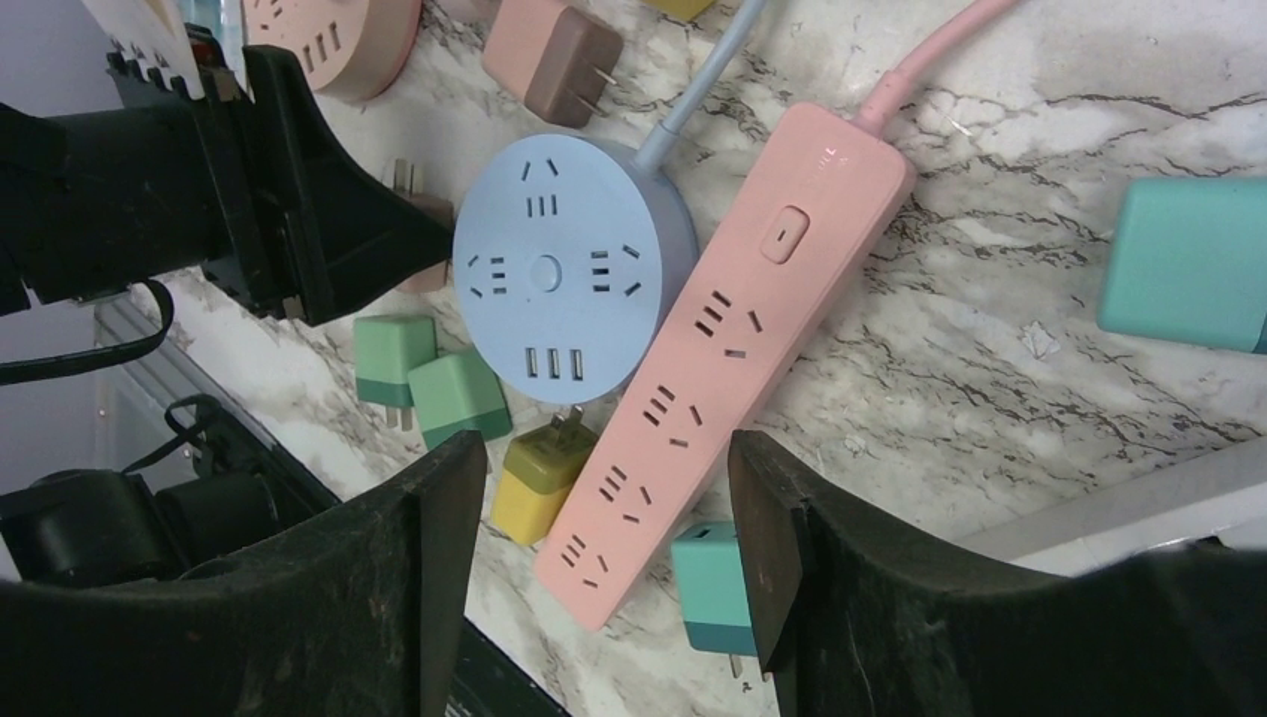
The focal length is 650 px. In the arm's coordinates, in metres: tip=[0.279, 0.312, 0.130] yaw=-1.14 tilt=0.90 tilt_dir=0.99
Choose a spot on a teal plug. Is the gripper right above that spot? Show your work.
Teal plug: at (1185, 287)
Going straight down, the gripper lands at: (756, 383)
Offset right in the image ≈ 0.112 m
Offset up in the image ≈ 0.035 m
Image right, in the arm's axes = (cos(yaw), sin(yaw)) = (cos(-1.14), sin(-1.14)) = (0.418, -0.909)
Image up, in the arm's axes = (-sin(yaw), cos(yaw)) = (0.909, 0.418)
Move = offset right × image right + offset up × image up = 0.112 × (0.418, -0.909) + 0.035 × (0.909, 0.418) = (0.079, -0.087) m
Goal = tip + move = (0.279, 0.312) + (0.079, -0.087) = (0.358, 0.225) m
Distance to move = √(0.079² + (-0.087)²) = 0.118 m
Lined up (within 0.02 m)? 0.118 ≥ 0.02, so no
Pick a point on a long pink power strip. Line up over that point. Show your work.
Long pink power strip: at (825, 193)
Going straight down, the gripper lands at: (756, 383)
Offset right in the image ≈ 0.022 m
Offset up in the image ≈ 0.062 m
Image right, in the arm's axes = (cos(yaw), sin(yaw)) = (cos(-1.14), sin(-1.14)) = (0.418, -0.909)
Image up, in the arm's axes = (-sin(yaw), cos(yaw)) = (0.909, 0.418)
Move = offset right × image right + offset up × image up = 0.022 × (0.418, -0.909) + 0.062 × (0.909, 0.418) = (0.066, 0.006) m
Goal = tip + move = (0.279, 0.312) + (0.066, 0.006) = (0.345, 0.318) m
Distance to move = √(0.066² + 0.006²) = 0.066 m
Lined up to begin with (within 0.02 m)? 0.066 ≥ 0.02, so no
